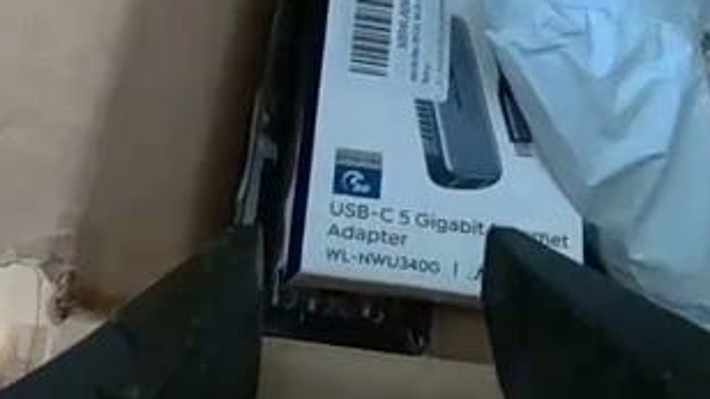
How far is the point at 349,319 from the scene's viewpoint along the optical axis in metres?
0.20

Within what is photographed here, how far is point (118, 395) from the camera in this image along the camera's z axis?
6.0 cm

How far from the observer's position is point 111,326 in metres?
0.07

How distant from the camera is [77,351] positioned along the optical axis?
6.7cm

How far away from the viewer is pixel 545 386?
0.288 ft

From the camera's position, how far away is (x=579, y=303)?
0.08 m

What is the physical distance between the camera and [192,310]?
0.248 feet

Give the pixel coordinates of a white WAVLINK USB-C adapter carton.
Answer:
[427,65]

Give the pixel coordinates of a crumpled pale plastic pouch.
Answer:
(646, 86)
